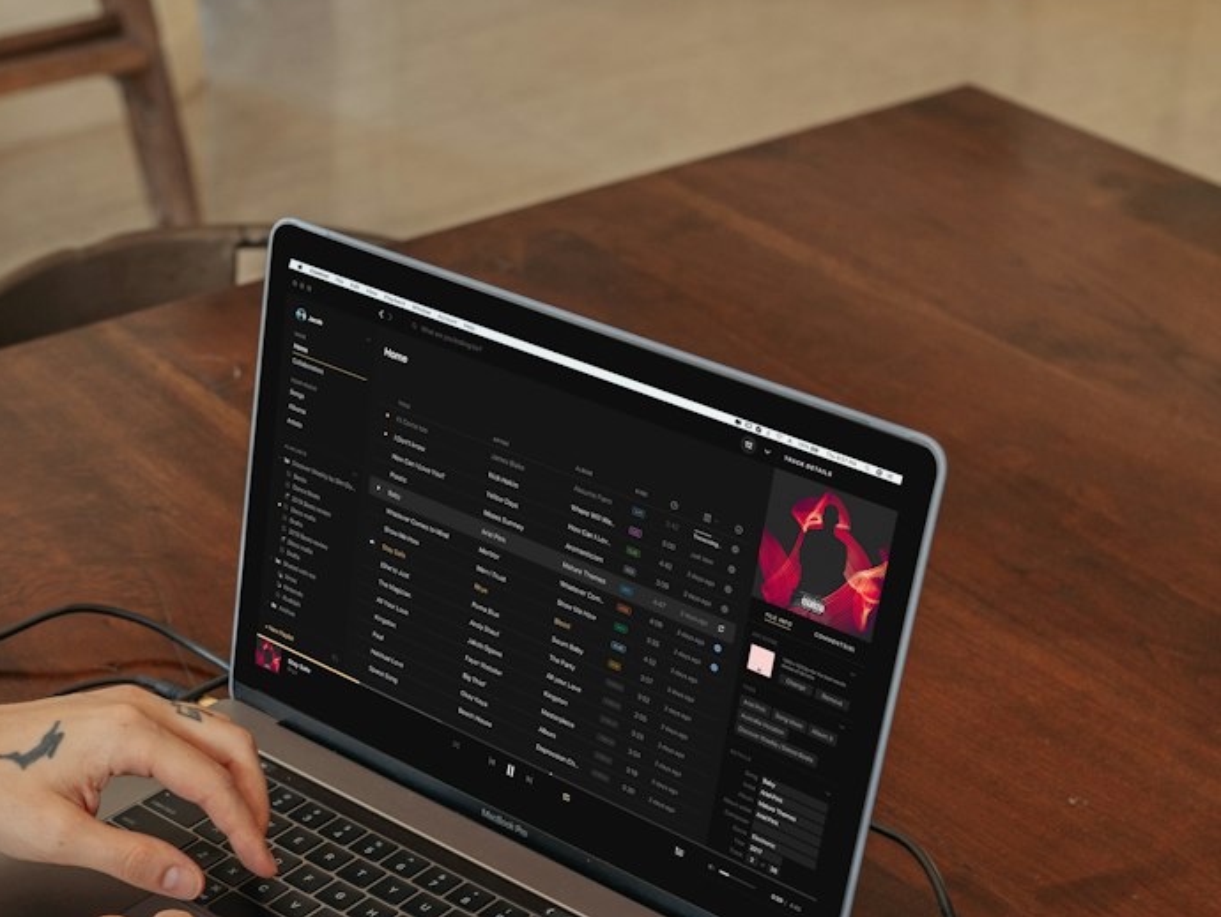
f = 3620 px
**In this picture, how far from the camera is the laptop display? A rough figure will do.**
1.5 m

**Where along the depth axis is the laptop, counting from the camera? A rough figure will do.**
1.5 m

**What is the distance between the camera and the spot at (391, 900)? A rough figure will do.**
1.5 m

